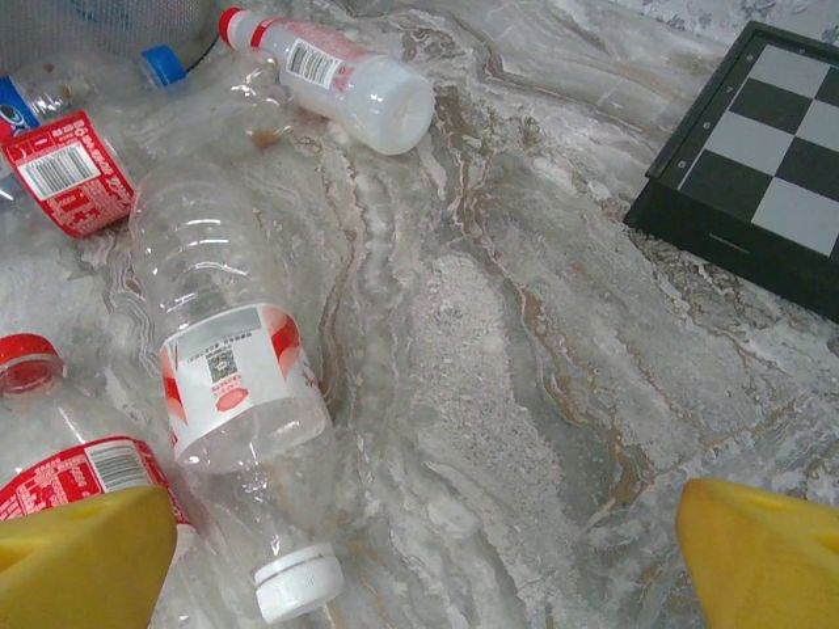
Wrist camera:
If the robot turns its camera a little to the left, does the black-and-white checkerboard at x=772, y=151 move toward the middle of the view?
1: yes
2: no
2: no
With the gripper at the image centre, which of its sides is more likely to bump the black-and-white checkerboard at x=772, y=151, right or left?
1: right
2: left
1: right
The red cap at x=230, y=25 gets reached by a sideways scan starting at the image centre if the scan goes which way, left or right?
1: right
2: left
2: left
